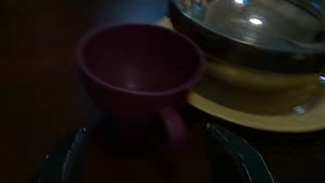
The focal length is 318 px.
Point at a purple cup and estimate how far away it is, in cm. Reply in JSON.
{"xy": [140, 70], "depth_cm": 28.2}
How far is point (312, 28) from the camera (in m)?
0.30
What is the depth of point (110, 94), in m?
0.21
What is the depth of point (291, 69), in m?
0.25
